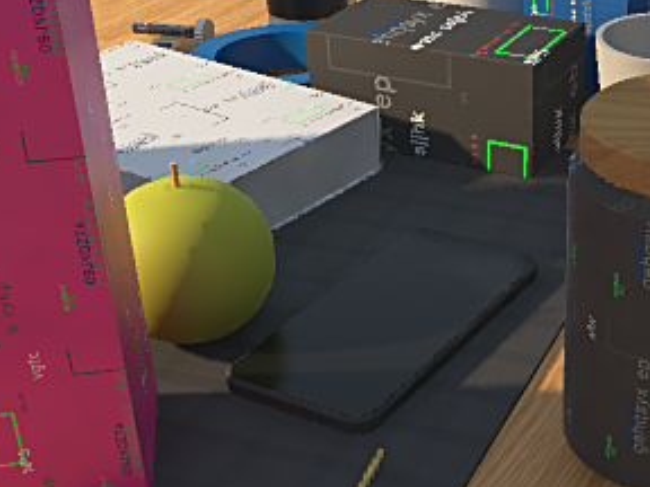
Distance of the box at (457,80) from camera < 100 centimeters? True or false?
True
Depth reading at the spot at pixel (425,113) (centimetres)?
68.1 centimeters
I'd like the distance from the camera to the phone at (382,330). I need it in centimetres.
52.9 centimeters
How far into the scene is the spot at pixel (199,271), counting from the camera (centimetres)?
50.9 centimeters
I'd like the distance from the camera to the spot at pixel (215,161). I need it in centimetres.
62.0 centimeters
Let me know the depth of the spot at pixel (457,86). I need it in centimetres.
66.4 centimeters
